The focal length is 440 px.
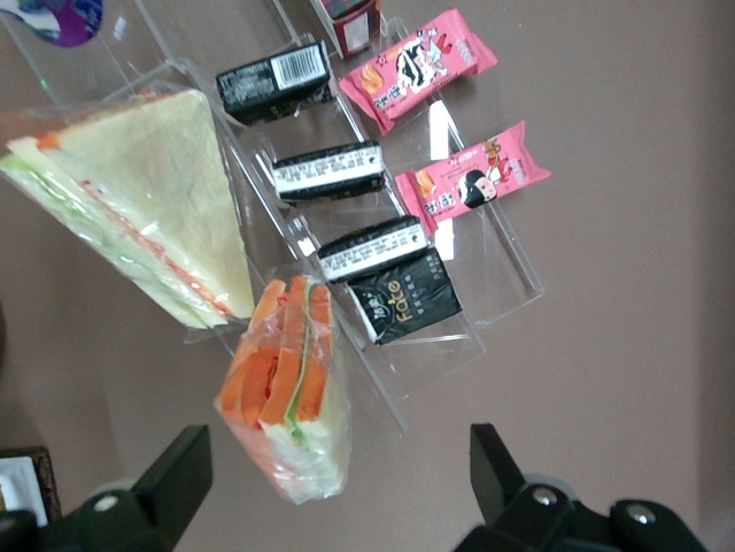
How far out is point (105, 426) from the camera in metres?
0.458

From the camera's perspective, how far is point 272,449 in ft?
0.703

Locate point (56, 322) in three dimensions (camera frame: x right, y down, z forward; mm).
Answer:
(-320, 46, 444)

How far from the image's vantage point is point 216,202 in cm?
26.1

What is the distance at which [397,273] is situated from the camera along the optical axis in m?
0.323

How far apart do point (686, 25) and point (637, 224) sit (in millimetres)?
194

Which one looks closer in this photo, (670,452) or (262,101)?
(262,101)

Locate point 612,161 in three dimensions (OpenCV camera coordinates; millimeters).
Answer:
(239, -115, 437)

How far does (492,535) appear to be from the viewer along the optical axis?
0.077 metres

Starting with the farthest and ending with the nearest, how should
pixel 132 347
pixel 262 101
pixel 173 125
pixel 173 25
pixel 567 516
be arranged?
pixel 132 347
pixel 173 25
pixel 262 101
pixel 173 125
pixel 567 516

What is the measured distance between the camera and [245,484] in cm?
46.9

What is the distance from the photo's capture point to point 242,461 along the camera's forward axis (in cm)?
46.6

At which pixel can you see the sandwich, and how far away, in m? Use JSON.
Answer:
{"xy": [287, 385], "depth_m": 0.209}

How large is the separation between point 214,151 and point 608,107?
0.377m

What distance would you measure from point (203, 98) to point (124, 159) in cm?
8.4

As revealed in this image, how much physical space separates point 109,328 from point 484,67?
433mm

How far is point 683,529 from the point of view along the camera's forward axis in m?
0.085

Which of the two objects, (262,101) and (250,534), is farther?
(250,534)
